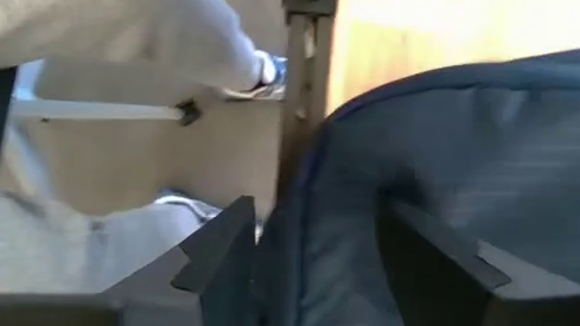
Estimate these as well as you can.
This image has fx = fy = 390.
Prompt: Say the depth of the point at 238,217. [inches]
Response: 3.5

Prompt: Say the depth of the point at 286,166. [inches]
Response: 7.3

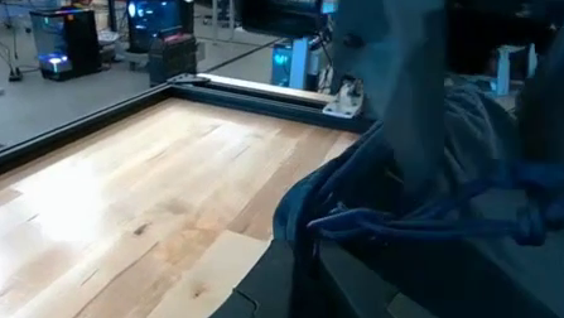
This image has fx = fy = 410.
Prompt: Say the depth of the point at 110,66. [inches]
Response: 168.6

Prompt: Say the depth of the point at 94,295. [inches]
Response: 12.1

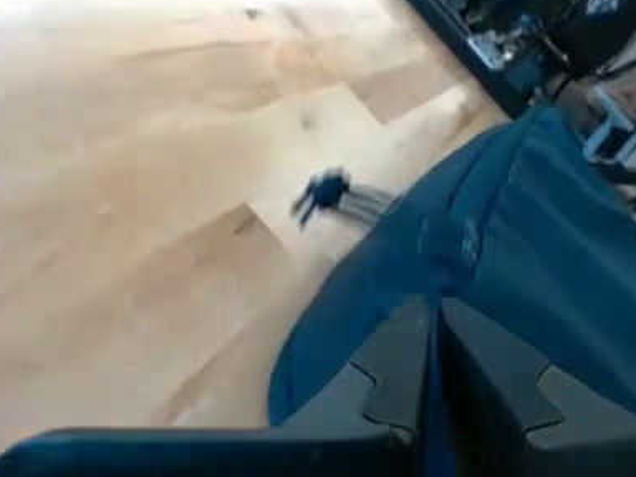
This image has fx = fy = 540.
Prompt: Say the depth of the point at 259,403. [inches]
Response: 8.0

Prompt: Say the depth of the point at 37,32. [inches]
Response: 9.6

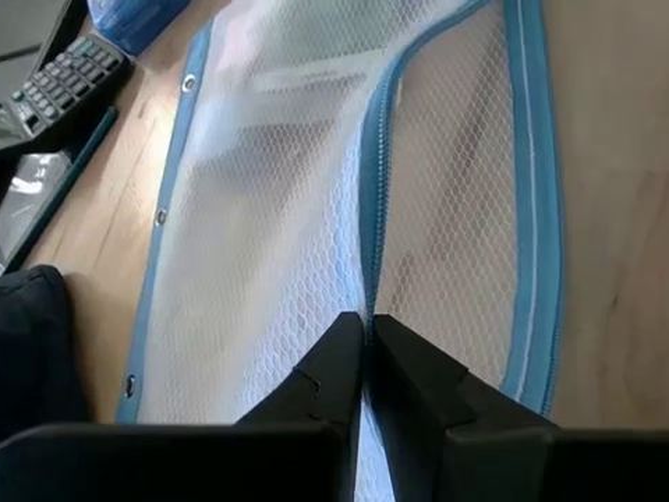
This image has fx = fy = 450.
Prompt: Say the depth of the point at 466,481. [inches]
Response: 2.1

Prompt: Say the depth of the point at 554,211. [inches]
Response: 7.1

